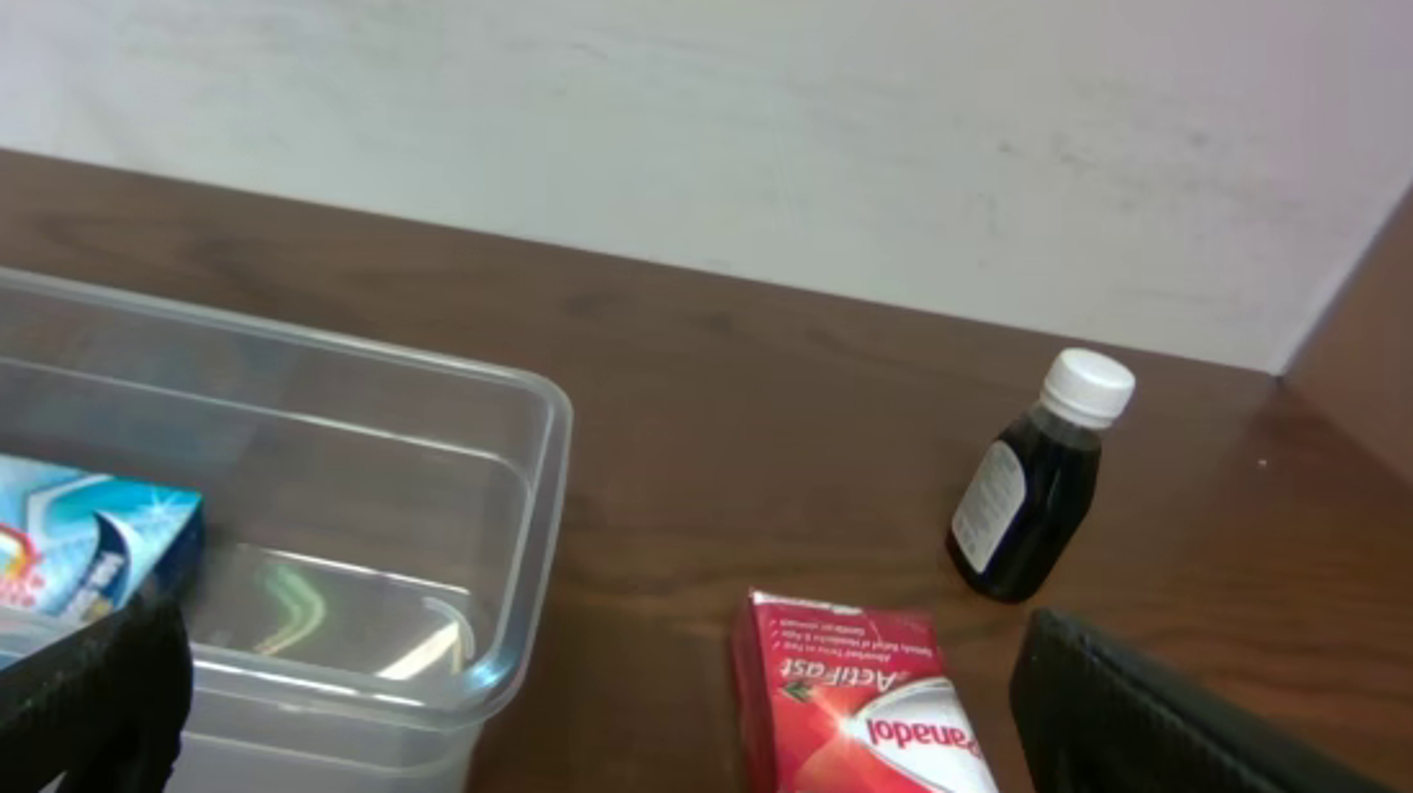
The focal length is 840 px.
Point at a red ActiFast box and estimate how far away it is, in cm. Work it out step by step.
Pixel: (860, 750)
Endpoints: (742, 711), (963, 711)
Size in the image = 963 − 742 = 221 px
Physical size ≈ 6.9 cm
Distance from the camera = focal length × physical size ÷ size in the image = 840 × 6.9 ÷ 221 = 26.2 cm
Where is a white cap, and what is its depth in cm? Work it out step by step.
Pixel: (1089, 382)
Endpoints: (1070, 421), (1103, 357)
Size in the image = √((1103 − 1070)² + (421 − 357)²) = 72 px
Physical size ≈ 2.9 cm
Distance from the camera = focal length × physical size ÷ size in the image = 840 × 2.9 ÷ 72 = 33.8 cm
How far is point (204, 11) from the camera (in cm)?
53.6
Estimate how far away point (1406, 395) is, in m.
0.551
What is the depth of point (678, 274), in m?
0.608
